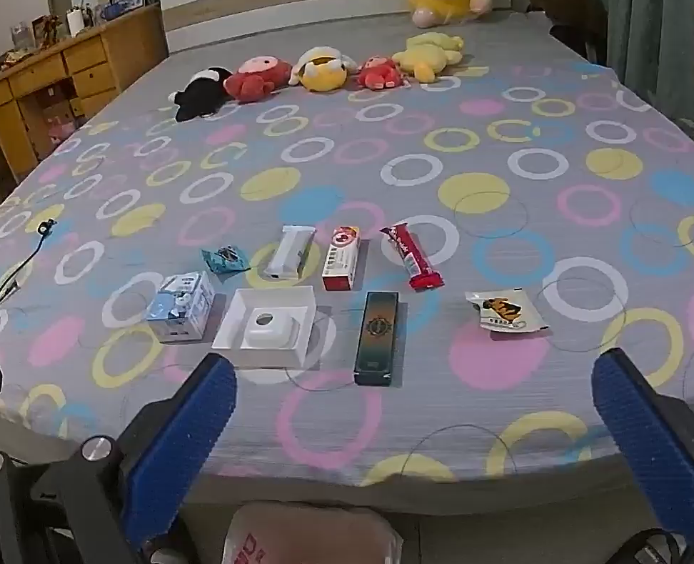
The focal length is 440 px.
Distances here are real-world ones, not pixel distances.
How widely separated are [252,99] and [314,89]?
0.185 metres

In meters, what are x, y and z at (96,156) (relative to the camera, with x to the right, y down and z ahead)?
(-0.740, -0.330, 1.085)

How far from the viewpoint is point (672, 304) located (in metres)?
0.404

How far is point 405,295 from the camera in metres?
0.510

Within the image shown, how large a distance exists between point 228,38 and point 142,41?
0.471 m

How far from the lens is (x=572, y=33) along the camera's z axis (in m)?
1.363

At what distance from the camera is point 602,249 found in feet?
1.631

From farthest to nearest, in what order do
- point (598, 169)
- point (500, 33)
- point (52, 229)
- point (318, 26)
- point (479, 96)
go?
point (318, 26), point (500, 33), point (479, 96), point (52, 229), point (598, 169)

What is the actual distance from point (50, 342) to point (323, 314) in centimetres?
42.9

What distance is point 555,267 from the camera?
1.620 ft

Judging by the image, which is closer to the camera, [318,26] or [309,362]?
[309,362]

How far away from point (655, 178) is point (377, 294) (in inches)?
20.05

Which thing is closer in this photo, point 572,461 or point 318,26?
point 572,461

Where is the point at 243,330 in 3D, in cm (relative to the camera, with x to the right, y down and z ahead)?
(-12.1, 5.8, 50.3)

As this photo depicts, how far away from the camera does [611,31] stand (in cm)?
117.1

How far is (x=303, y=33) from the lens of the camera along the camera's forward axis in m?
1.779

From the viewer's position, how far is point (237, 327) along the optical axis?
1.662 ft

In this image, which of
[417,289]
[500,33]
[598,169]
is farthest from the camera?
[500,33]

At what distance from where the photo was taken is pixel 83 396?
467mm

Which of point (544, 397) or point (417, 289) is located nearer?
point (544, 397)

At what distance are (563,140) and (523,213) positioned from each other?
10.31 inches

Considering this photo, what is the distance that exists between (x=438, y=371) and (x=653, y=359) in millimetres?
227

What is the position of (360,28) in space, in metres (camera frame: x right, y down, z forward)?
(0.029, -1.076, 1.664)
